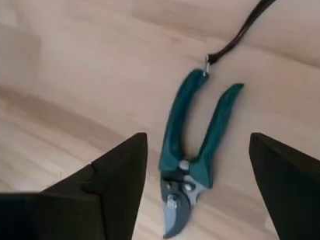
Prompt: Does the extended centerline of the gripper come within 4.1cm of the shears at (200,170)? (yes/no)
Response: no

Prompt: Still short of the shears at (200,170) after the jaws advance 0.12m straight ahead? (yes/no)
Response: no

